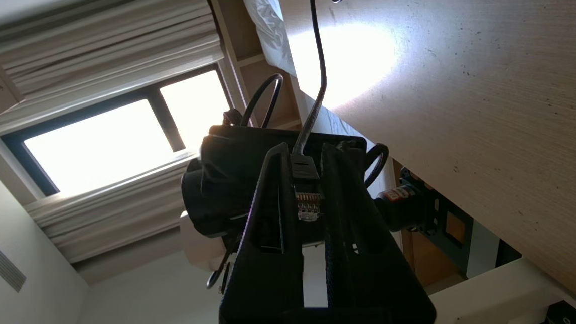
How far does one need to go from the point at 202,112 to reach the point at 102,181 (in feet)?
3.200

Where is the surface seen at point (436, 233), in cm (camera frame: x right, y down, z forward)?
(30.5, 14.7, 67.8)

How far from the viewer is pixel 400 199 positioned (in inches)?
26.61

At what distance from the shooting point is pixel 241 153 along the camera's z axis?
0.214m

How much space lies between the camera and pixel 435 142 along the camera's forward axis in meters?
0.516

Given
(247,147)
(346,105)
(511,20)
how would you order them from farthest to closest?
(346,105), (511,20), (247,147)

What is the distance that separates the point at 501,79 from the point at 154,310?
9.051 ft

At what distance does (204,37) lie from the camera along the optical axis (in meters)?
2.260

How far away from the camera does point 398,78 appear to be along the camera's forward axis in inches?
21.71

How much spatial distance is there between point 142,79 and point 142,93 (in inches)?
9.79

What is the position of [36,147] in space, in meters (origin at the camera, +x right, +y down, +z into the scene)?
(-1.901, -0.110, 2.385)

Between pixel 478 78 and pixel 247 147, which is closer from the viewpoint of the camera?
pixel 247 147

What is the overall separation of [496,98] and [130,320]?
2.824 metres

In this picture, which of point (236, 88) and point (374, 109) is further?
point (236, 88)

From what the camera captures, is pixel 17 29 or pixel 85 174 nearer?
pixel 17 29

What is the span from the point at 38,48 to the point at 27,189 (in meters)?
1.075

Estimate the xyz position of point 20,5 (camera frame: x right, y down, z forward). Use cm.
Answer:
(-155.7, -90.9, 183.9)

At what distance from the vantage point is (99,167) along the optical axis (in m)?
2.565

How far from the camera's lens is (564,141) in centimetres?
31.1

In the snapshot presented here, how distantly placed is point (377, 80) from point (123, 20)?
80.15 inches

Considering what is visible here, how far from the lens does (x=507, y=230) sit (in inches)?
17.03

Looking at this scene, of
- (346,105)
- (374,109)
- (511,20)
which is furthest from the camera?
(346,105)

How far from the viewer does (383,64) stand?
0.578 meters
